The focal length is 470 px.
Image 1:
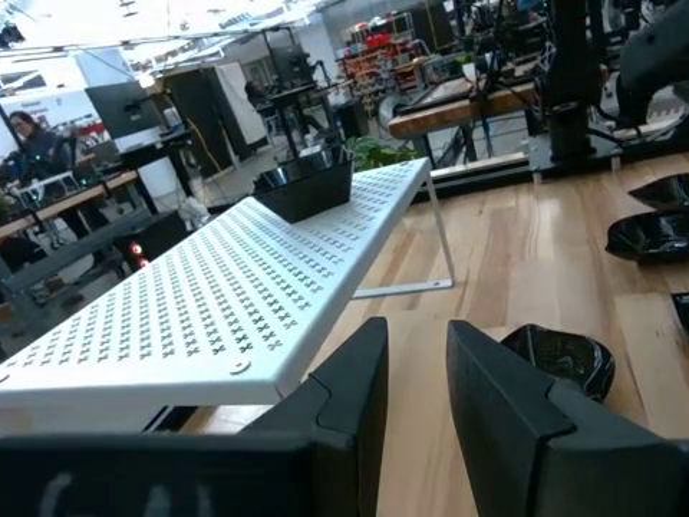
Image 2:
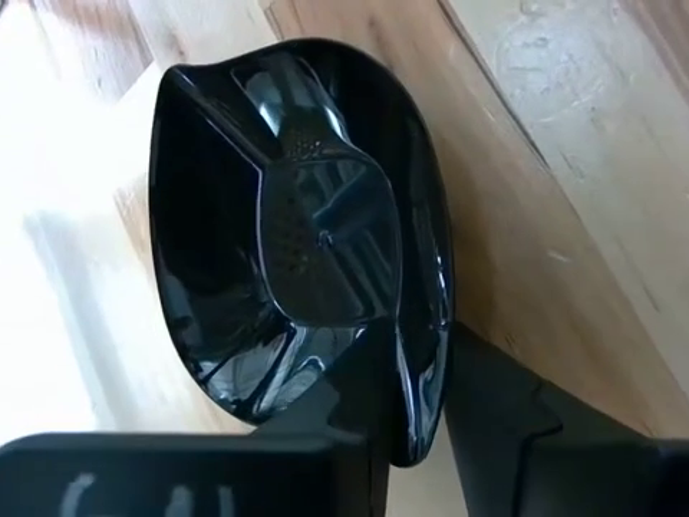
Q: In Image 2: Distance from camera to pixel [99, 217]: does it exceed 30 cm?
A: no
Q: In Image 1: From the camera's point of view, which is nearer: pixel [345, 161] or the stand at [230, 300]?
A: the stand at [230, 300]
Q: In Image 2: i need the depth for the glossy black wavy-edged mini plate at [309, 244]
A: about 11.5 cm
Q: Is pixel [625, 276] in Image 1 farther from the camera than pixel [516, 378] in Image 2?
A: yes
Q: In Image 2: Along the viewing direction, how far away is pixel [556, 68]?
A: about 9.9 cm
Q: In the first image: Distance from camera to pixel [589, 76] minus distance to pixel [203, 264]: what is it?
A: about 22.0 cm
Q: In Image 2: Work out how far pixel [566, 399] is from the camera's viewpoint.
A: about 6.6 cm
